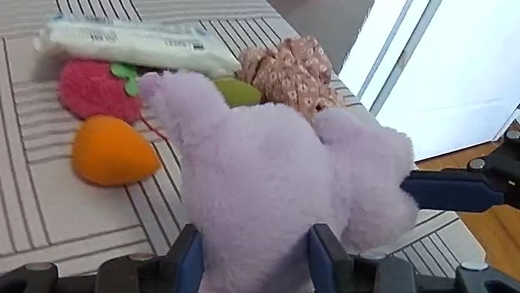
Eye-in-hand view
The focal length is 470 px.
less depth (the purple plush vs the white packet near (x=115, y=41)): the purple plush
object width the orange sponge egg: 4.7 cm
the orange sponge egg depth value: 24.8 cm
